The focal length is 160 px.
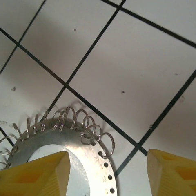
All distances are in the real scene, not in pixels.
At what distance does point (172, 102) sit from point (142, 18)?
0.087m

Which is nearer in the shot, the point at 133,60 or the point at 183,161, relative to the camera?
the point at 183,161

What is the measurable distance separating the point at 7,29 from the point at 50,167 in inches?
9.13

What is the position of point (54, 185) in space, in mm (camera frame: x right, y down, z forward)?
(-19, 38, 70)

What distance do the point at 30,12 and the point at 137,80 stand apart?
0.577ft

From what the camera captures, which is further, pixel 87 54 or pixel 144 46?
pixel 87 54

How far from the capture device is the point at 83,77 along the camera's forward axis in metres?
0.174

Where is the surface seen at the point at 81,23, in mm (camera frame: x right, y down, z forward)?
(-18, -85, 184)

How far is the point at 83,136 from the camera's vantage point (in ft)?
0.538

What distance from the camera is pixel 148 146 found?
13.9 centimetres

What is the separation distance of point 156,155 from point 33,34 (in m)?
0.206

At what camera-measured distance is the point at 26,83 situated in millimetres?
204

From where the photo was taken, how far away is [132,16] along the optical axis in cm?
16.2

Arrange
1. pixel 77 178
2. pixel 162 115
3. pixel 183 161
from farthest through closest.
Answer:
1. pixel 77 178
2. pixel 162 115
3. pixel 183 161

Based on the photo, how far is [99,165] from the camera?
153mm

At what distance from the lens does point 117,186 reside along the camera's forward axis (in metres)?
0.145

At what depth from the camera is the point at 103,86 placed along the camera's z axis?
164mm
